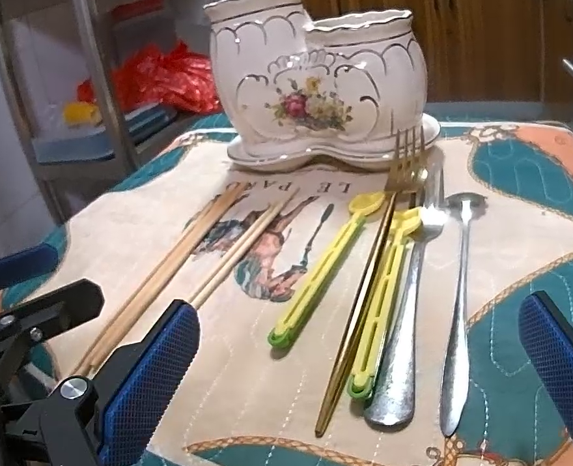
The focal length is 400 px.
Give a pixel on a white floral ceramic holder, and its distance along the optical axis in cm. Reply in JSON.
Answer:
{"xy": [315, 85], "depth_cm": 27.1}

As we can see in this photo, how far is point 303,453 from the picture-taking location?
136mm

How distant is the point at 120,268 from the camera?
0.885 feet

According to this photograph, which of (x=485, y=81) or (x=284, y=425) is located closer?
(x=284, y=425)

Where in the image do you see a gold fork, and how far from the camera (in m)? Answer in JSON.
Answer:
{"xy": [361, 294], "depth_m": 0.197}

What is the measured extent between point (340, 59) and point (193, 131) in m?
0.258

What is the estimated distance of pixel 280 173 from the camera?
339 mm

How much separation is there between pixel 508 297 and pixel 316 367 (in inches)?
3.76

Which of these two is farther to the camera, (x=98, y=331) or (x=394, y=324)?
(x=98, y=331)

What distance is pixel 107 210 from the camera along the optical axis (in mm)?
352

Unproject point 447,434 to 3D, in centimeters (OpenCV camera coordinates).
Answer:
(5.6, 7.7, 12.7)

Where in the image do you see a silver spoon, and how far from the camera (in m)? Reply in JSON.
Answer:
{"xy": [458, 300], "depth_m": 0.177}

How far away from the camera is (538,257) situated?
0.181 meters

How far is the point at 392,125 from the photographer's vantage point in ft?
0.884

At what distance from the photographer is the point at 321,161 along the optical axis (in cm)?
33.8

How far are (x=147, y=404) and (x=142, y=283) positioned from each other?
0.571 feet

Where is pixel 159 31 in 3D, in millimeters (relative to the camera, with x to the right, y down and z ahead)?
(-346, -495, 899)

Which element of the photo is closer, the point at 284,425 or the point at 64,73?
the point at 284,425

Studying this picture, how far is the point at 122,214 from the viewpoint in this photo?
340 mm

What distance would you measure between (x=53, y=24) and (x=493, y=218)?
0.997 m
